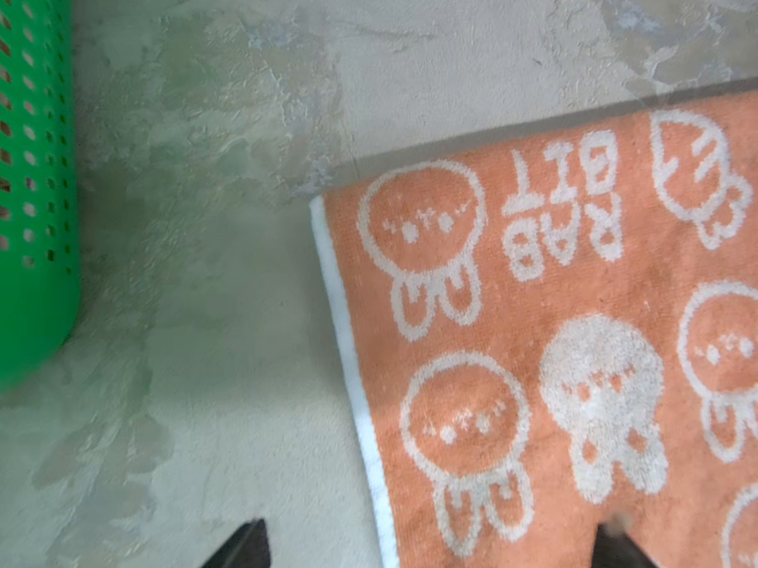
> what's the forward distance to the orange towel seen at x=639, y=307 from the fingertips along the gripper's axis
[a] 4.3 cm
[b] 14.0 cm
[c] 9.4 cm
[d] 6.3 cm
c
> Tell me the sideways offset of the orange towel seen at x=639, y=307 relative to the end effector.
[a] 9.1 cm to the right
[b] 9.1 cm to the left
a
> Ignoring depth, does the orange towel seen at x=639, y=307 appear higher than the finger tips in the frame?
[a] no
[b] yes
b
